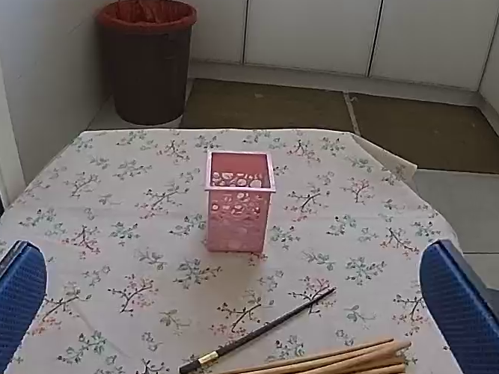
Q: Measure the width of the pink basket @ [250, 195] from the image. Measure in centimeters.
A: I'd put it at 6.8 cm.
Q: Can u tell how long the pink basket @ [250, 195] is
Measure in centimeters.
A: My estimate is 12.0 cm.
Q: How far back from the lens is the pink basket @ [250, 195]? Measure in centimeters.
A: Its depth is about 50.0 cm.
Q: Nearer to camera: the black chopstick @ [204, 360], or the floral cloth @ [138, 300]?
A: The black chopstick is closer to the camera.
